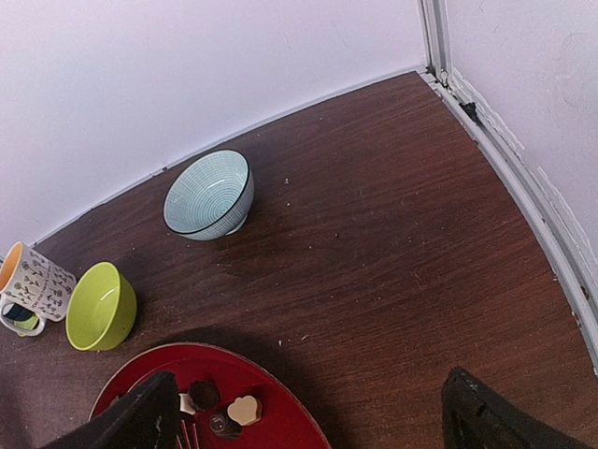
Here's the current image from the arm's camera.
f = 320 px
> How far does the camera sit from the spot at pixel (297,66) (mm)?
The depth is 421 mm.
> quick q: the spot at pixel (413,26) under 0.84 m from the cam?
Yes.
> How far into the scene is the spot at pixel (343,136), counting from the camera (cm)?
Approximately 38.3 cm.
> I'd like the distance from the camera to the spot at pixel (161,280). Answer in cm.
35.9 cm.
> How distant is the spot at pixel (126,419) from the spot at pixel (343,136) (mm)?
Just about 370 mm.
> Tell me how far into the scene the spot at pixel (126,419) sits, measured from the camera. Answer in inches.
It's about 2.4 in away.
